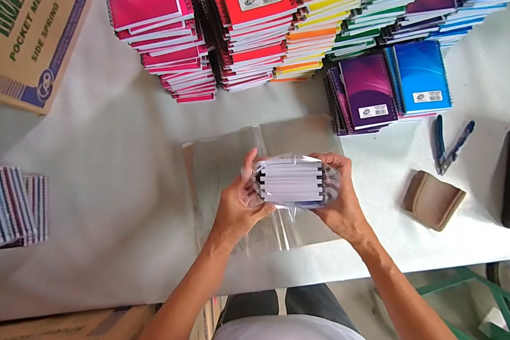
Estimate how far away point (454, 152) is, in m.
0.488
